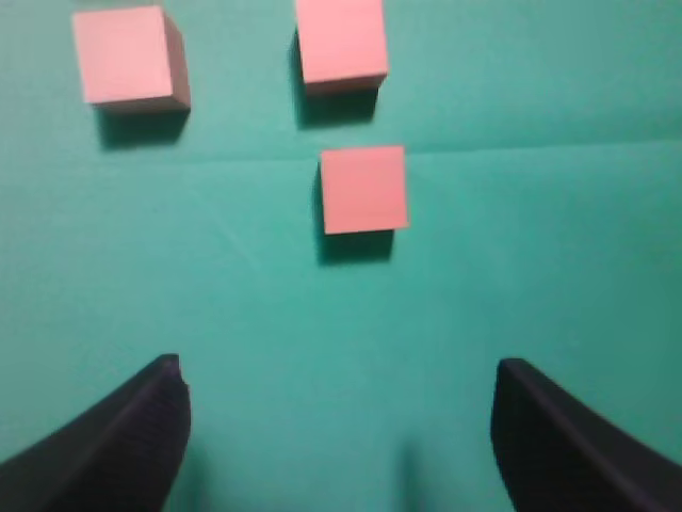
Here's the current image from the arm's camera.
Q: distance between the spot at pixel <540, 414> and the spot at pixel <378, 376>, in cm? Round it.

about 14 centimeters

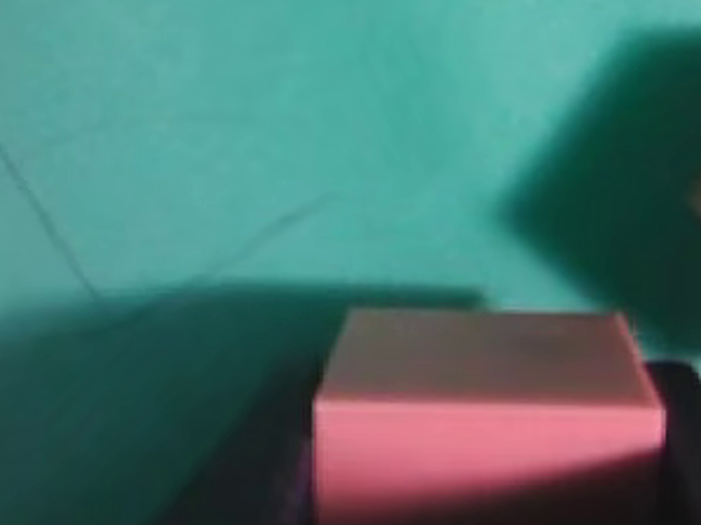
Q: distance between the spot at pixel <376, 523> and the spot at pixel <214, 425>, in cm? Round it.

about 6 centimeters

